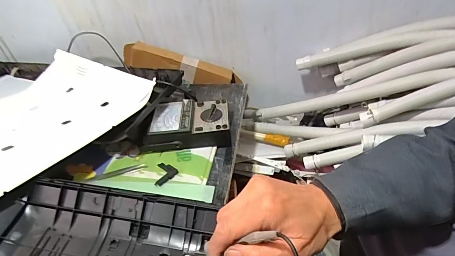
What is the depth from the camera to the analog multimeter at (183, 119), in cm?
64.0
